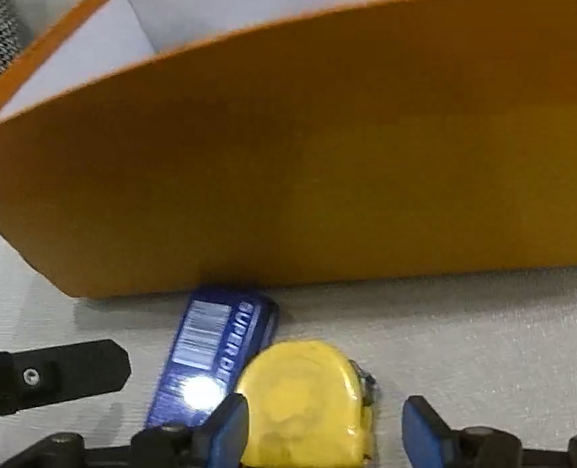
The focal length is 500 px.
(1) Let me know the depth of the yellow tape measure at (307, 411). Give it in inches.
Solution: 6.3 in
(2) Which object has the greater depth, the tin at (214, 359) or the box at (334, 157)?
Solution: The tin
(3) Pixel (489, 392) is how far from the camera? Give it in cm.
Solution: 16.8 cm
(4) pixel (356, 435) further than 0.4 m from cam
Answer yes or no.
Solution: No
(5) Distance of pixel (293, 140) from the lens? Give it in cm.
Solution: 15.0 cm
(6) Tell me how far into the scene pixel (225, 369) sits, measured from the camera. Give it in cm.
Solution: 19.4 cm
